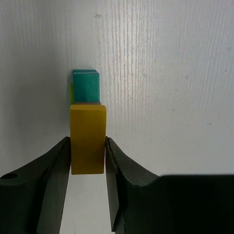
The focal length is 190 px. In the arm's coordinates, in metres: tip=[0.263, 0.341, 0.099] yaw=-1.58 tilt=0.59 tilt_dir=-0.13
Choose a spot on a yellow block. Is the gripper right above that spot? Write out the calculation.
Yellow block: at (88, 139)
Where the gripper would land: (88, 141)
Error right in the image ≈ 0.000 m
Error up in the image ≈ 0.004 m
Image right, in the arm's axes = (cos(yaw), sin(yaw)) = (cos(-1.58), sin(-1.58)) = (-0.009, -1.000)
Image up, in the arm's axes = (-sin(yaw), cos(yaw)) = (1.000, -0.009)
Move = error right * image right + error up * image up = 0.000 * (-0.009, -1.000) + 0.004 * (1.000, -0.009) = (0.004, 0.000) m
Target = tip + move = (0.263, 0.341) + (0.004, 0.000) = (0.267, 0.341) m
Length of the move = sqrt(0.004^2 + 0.000^2) = 0.004 m
Lined up (within 0.02 m)? 0.004 < 0.02, so yes
